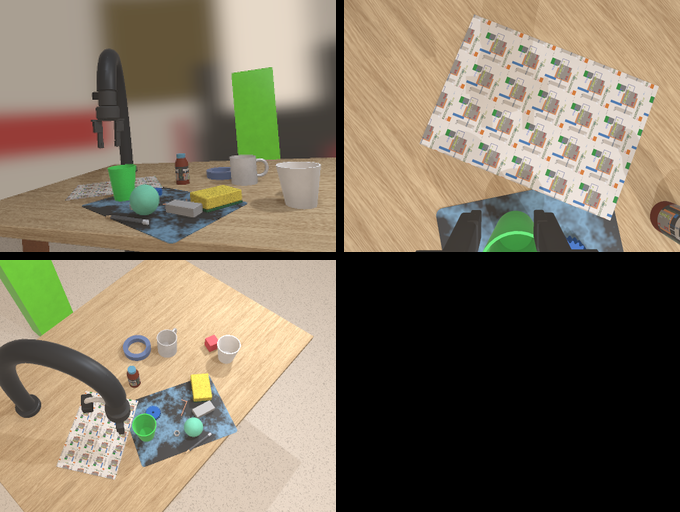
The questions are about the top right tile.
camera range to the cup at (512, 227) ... 21.8 centimetres.
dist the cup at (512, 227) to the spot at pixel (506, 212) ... 7.7 centimetres.
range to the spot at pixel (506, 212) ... 29.3 centimetres.
